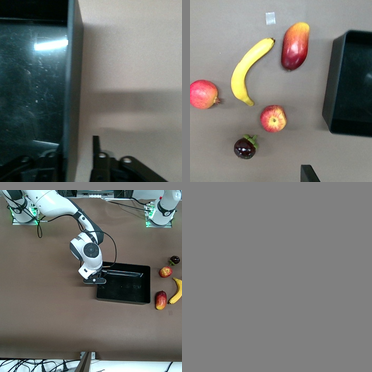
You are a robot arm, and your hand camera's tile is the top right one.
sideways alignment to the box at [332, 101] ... Right: 190 mm
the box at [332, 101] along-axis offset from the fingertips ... 311 mm
